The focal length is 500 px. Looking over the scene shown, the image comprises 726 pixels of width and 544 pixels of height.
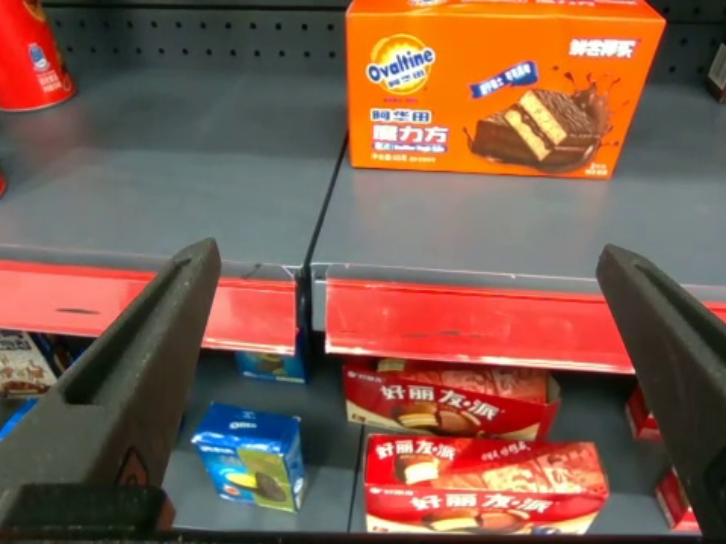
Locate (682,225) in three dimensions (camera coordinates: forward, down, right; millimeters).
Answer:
(276, -26, 181)

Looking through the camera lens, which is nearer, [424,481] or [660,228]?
[660,228]

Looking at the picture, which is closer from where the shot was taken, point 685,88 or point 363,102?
point 363,102

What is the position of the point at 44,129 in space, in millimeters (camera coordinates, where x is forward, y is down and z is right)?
(395, -112, -249)

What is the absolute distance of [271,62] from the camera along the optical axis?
458mm

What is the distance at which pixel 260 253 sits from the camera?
0.881 ft

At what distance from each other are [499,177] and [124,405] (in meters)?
0.281

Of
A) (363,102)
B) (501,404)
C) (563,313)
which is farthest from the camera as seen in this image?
(501,404)

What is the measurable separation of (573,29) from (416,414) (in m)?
0.437

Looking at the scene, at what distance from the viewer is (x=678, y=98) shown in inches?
15.73

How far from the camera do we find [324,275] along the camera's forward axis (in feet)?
0.838

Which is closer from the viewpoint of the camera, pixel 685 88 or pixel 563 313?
pixel 563 313

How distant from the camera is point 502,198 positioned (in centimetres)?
29.8

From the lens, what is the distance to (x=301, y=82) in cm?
44.5

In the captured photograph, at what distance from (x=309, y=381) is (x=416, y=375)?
0.582 ft

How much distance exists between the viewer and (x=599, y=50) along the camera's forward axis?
10.23 inches

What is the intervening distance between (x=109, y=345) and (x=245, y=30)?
428mm

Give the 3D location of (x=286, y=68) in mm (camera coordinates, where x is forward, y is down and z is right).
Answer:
(460, -188, -70)

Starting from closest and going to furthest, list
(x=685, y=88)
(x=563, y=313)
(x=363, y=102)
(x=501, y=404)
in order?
1. (x=563, y=313)
2. (x=363, y=102)
3. (x=685, y=88)
4. (x=501, y=404)

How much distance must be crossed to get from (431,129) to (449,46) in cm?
4.9

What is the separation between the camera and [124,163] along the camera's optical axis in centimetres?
34.8

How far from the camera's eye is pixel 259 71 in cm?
46.5

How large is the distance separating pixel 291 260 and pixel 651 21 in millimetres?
222
